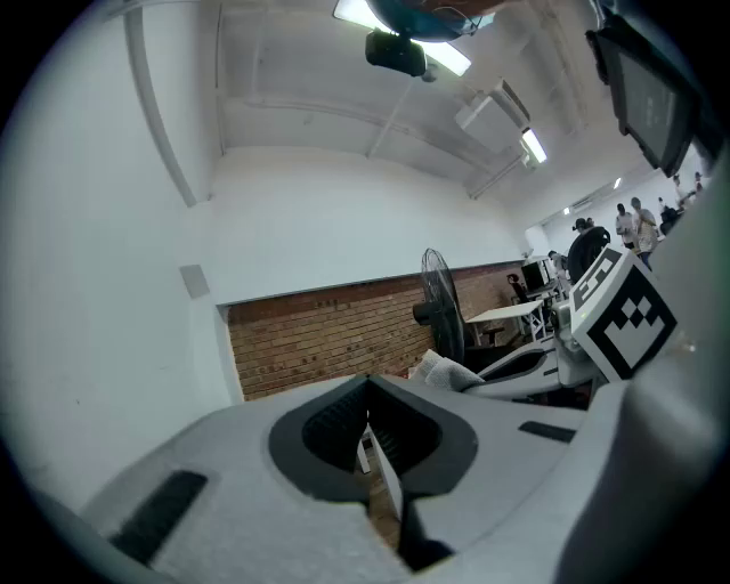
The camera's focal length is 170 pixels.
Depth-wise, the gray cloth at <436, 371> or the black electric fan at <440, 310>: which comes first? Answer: the gray cloth
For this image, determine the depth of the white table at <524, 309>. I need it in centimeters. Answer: about 146.5 cm
